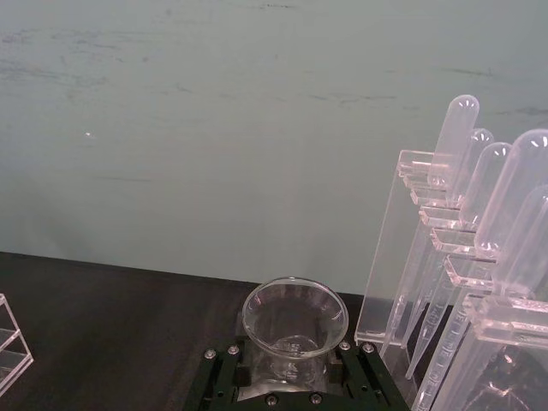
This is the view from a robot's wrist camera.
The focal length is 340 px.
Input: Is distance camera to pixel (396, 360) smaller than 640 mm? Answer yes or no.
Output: yes
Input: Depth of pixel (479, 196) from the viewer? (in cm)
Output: 15.5 cm
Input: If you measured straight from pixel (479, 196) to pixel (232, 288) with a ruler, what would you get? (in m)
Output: 0.276 m
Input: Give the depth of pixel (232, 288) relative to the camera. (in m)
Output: 0.373 m
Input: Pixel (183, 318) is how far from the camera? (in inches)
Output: 13.1 in
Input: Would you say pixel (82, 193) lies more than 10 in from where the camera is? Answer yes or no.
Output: yes
